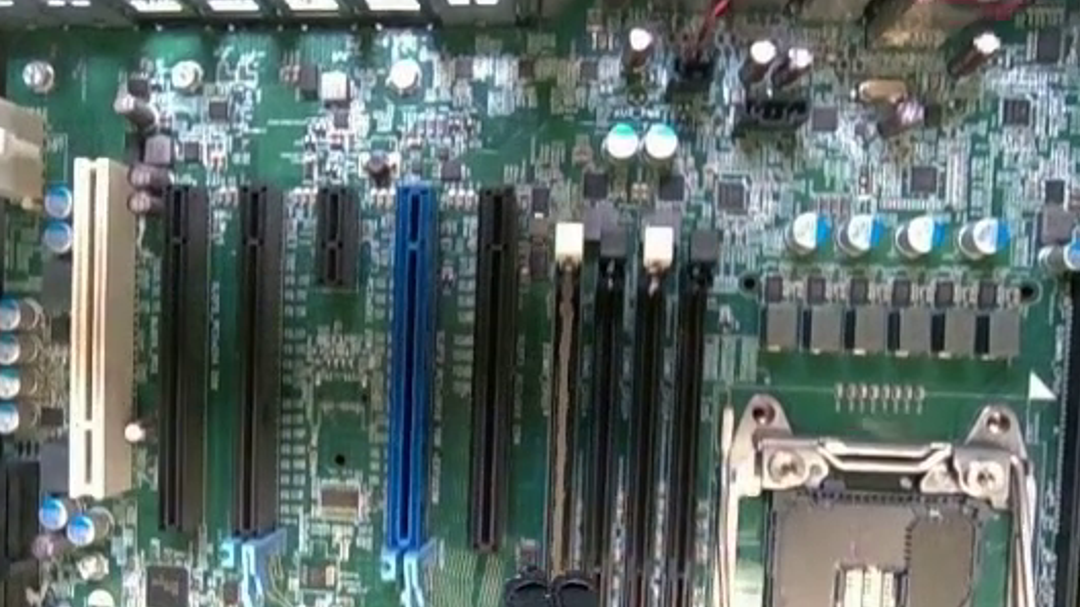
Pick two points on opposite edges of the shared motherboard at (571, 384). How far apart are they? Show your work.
Actual size ≈ 27.1 cm
Endpoints: (0, 401), (1065, 371)
Size in the image = √((1065 - 0)² + (401 - 371)²) = 1065 px
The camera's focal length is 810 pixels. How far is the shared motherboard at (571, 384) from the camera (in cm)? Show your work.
Distance from the camera = focal length · actual size / size in the image = 810 · 27.1 / 1065 = 20.6 cm
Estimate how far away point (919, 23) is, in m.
0.18
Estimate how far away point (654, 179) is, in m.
0.20
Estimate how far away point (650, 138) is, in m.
0.19
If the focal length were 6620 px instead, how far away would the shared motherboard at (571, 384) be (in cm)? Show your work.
Distance from the camera = focal length · actual size / size in the image = 6620 · 27.1 / 1065 = 168.5 cm
